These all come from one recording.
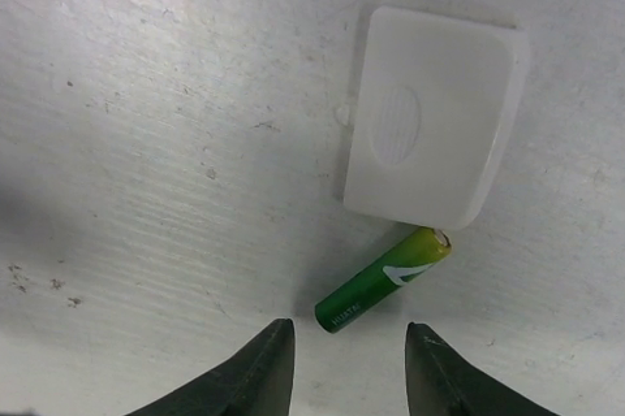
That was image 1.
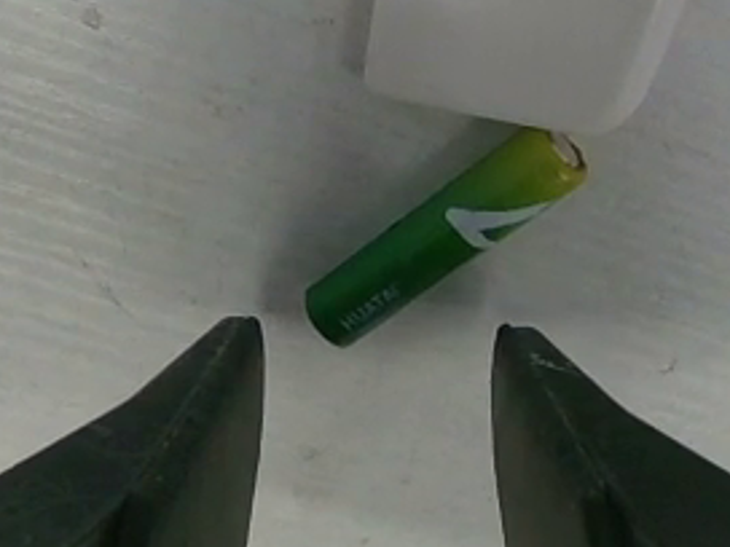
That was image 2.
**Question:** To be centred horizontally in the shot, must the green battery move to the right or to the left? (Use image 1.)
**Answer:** left

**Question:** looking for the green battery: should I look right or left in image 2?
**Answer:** right

